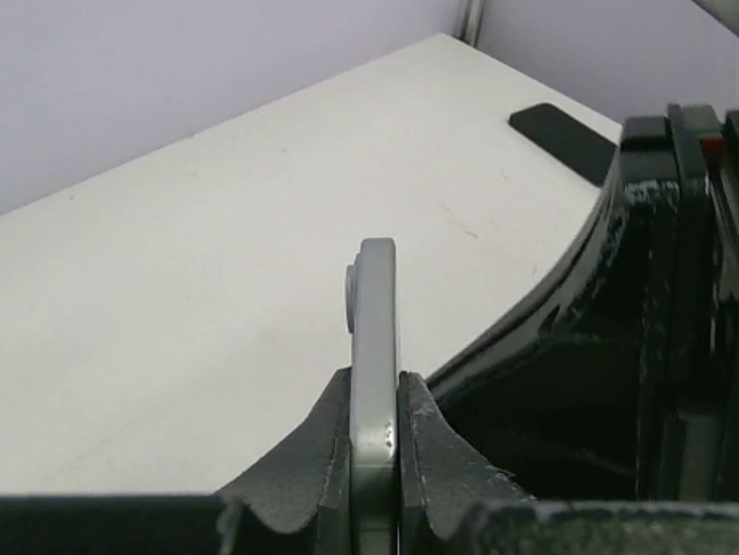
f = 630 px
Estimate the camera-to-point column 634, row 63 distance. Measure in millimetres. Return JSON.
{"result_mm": 770}
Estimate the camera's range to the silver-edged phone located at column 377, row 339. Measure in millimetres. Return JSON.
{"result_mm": 119}
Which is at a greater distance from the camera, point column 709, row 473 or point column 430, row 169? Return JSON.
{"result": "point column 430, row 169"}
